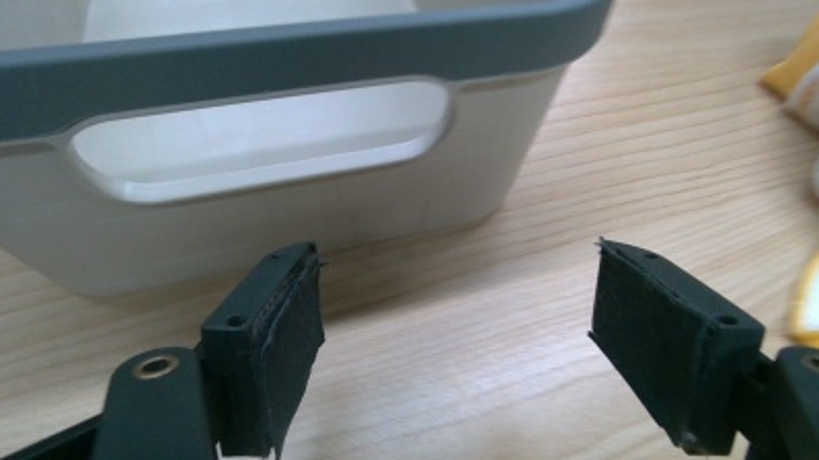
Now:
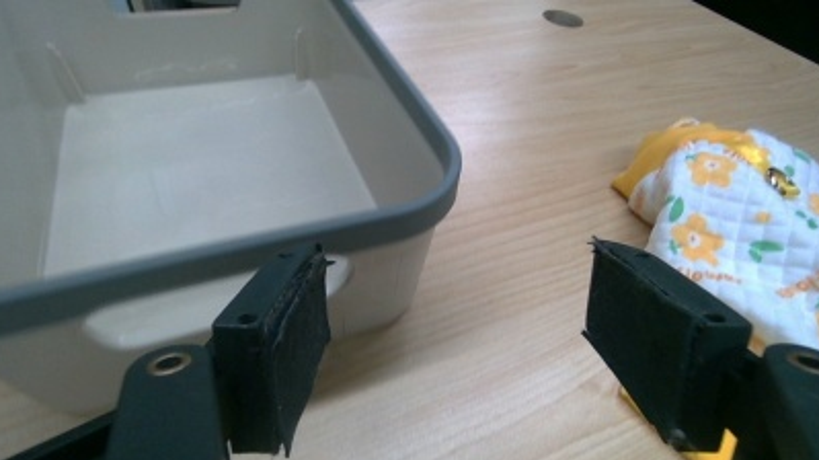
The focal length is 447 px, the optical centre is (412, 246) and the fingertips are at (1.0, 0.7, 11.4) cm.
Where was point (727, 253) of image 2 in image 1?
out of view
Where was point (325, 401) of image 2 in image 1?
[396, 310]
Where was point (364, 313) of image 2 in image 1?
[449, 201]
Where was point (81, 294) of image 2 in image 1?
[63, 89]
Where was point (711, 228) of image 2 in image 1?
out of view
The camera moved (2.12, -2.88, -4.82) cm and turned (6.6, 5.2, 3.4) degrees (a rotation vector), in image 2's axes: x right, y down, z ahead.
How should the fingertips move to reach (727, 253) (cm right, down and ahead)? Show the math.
Match in image 1: out of view, so can't triangulate
Estimated depth ≈ 23.6 cm
Right of the camera ≈ 16.8 cm
Down from the camera ≈ 0.4 cm
From the fingertips = (right, down, depth) - fingertips = (16.8, 0.4, 23.6) - (1.0, 0.7, 11.4) = (15.8, -0.3, 12.2) cm
Between the fingers? no
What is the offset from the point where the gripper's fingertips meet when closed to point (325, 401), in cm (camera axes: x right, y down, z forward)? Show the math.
Match in image 1: (396, 310)
Lens distortion: small
Without the rotation = (396, 310) rotated by (-6.6, -5.2, -3.4) degrees = (360, 366)
Parallax in x = 360 - 325 = 35 px
Pixels from centre = 360 - 412 = -52 px
Depth = (focal length * move right - pixels from centre * move ahead) / parallax = (447 * 2.12 - (-52) * (-4.82)) / 35 = (947.64 - 250.64) / 35 = 697 / 35 = 19.9 cm
Right of the camera = (x - centre x) * depth / focal length = (325 - 412) * 19.9 / 447 = -3.9 cm
Down from the camera = (y - centre y) * depth / focal length = (401 - 246) * 19.9 / 447 = 6.9 cm
From the fingertips = (right, down, depth) - fingertips = (-3.9, 6.9, 19.9) - (1.0, 0.7, 11.4) = (-4.9, 6.2, 8.5) cm
Between the fingers? no
